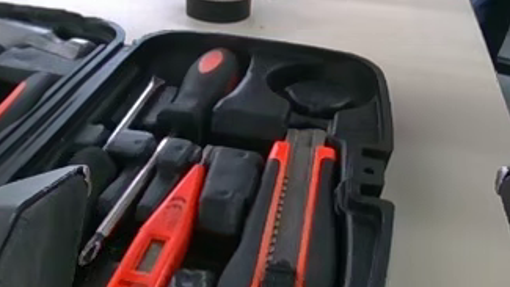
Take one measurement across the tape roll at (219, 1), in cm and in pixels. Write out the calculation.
Physical size ≈ 5.0 cm
Edges: (185, 1), (251, 1)
Size in the image = 251 - 185 = 66 px
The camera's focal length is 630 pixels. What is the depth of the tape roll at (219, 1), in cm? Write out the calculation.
Distance = focal length * physical size / size in the image = 630 * 5.0 / 66 = 47.7 cm
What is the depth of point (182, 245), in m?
0.221
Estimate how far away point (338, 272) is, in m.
0.210
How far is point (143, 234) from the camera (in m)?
0.221
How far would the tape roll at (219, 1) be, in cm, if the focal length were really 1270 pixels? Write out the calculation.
Distance = focal length * physical size / size in the image = 1270 * 5.0 / 66 = 96.2 cm
